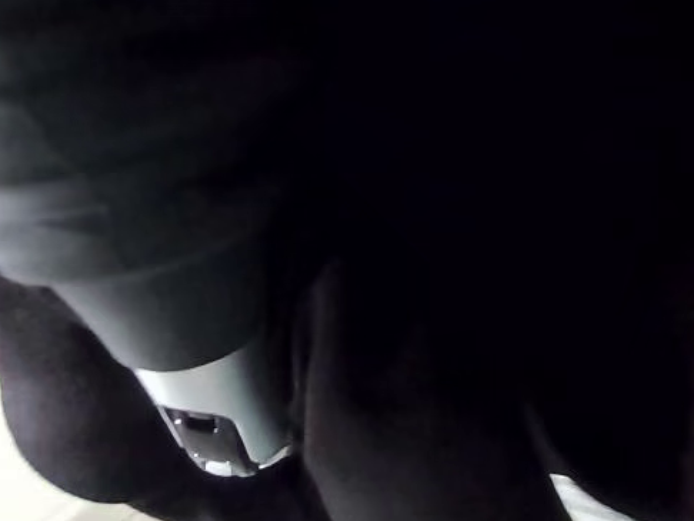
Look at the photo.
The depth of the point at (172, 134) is 2.1 inches.
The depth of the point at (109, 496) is 3.7 inches.
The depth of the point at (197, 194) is 2.3 inches.
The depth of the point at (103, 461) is 3.6 inches.
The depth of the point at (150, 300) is 2.5 inches.
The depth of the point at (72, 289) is 2.4 inches.
